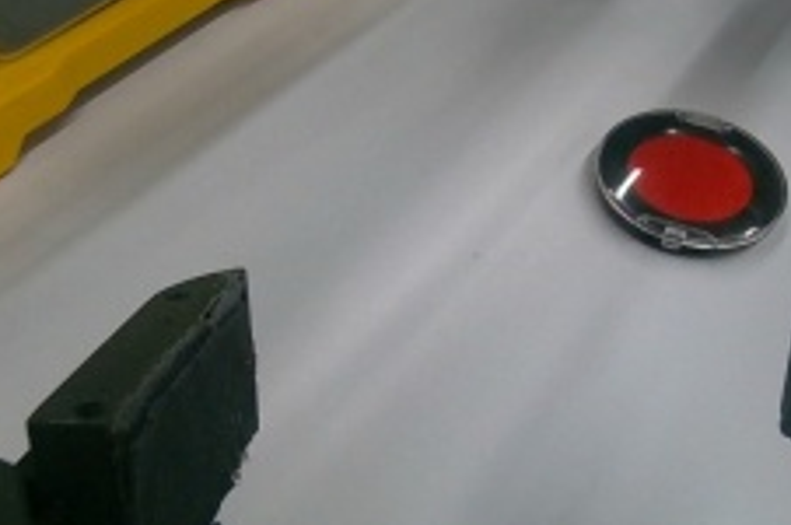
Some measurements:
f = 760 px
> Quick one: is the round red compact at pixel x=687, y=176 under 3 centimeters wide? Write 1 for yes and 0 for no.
0
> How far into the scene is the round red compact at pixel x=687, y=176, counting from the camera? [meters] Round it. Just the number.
0.25
